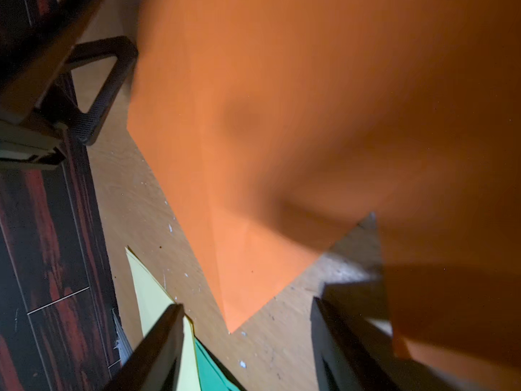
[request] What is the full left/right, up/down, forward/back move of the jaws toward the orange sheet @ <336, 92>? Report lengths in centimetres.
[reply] 2.9 cm right, 7.7 cm up, 1.6 cm forward
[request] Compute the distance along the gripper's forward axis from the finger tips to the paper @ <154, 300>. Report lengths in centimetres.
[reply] Approx. 13.6 cm
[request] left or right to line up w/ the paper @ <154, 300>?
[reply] Left
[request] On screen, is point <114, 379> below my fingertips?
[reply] Yes
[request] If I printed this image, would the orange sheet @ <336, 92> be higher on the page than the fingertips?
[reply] Yes
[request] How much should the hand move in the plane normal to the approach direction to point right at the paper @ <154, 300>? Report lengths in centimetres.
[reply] 10.6 cm left, 16.5 cm down
